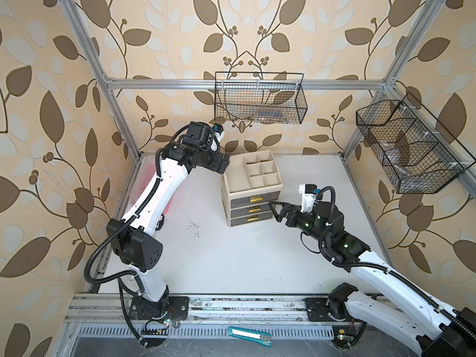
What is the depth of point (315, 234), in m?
0.62
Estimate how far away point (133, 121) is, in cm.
110.8
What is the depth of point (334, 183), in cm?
110.6
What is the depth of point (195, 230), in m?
0.94
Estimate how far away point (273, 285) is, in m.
0.81
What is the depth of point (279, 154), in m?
1.24
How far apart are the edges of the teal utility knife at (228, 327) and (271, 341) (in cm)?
13.9
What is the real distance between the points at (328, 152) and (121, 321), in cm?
124.1
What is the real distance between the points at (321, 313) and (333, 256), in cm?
31.3
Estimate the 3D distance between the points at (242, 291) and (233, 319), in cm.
9.1
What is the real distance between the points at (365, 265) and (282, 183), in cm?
35.8
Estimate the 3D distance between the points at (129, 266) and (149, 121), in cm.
78.2
